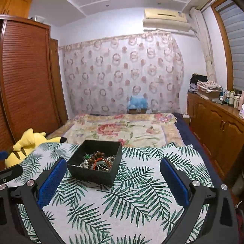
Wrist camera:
> Need to know how much deeper the jewelry @ x=98, y=161 is than the box @ x=93, y=173. Use cm. Format: JSON
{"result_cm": 6.8}
> Which one is deeper in the image, pixel x=72, y=204 or pixel x=127, y=88? Format: JSON
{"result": "pixel x=127, y=88"}
> How long would a straight line from the box @ x=93, y=173 to pixel x=127, y=88 be? Use cm. Format: JSON
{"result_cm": 197.6}
> Estimate how far from the lens pixel x=193, y=70 is. Use cm. Format: JSON
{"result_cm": 173.0}
> What's the as-the-crow-flies distance from the jewelry @ x=98, y=161 to pixel x=193, y=70? Use cm. Format: JSON
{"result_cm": 228.7}
> Tell me the distance from the camera to pixel x=50, y=71. Use cm. Format: JSON
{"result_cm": 114.1}
